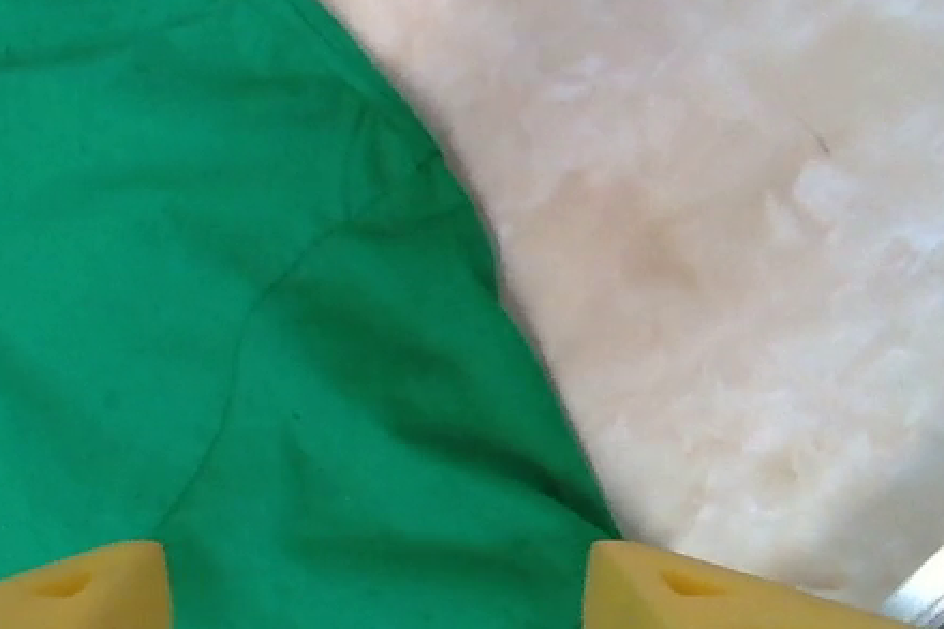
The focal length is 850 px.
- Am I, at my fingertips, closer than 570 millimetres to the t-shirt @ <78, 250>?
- yes
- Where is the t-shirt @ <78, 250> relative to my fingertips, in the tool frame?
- 113 millimetres left, then 64 millimetres down, then 227 millimetres forward
